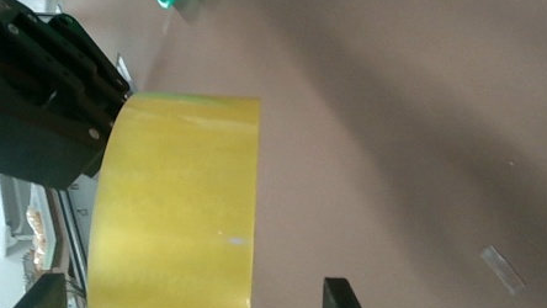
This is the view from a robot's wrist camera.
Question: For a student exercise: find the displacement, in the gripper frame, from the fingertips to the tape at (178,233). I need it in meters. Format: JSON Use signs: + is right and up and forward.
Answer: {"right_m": -0.01, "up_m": 0.03, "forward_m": -0.02}

